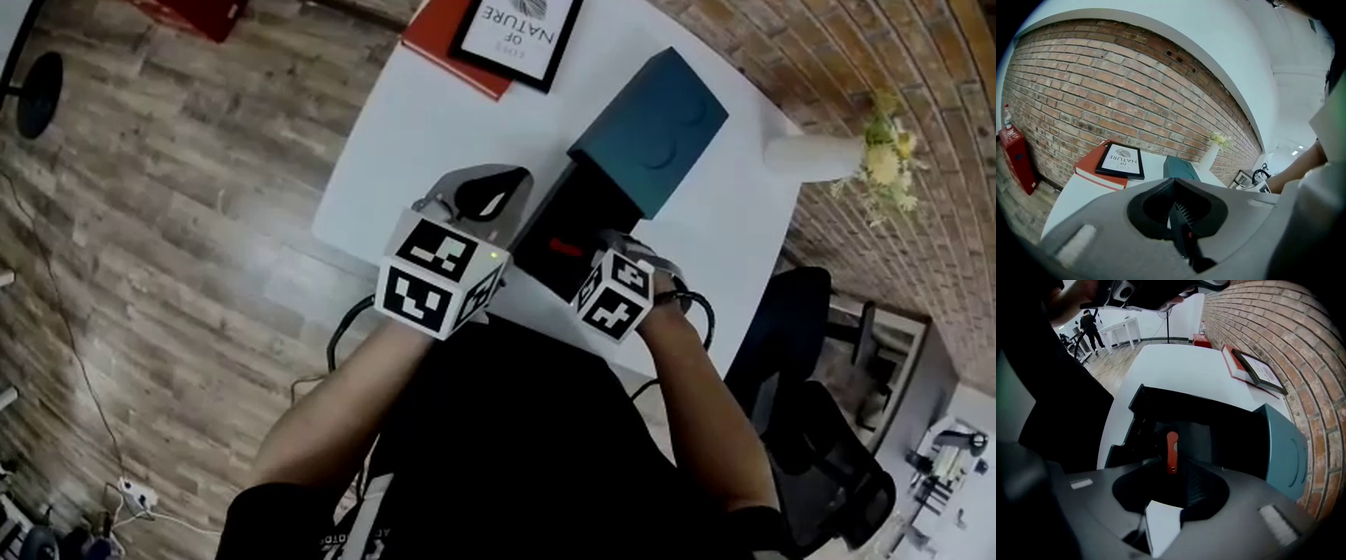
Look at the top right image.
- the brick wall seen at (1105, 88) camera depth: 12.8 in
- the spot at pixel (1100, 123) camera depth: 14.6 in
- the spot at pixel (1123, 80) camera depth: 13.7 in
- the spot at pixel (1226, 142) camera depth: 20.4 in
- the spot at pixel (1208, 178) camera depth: 20.7 in
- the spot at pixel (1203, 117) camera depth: 23.3 in
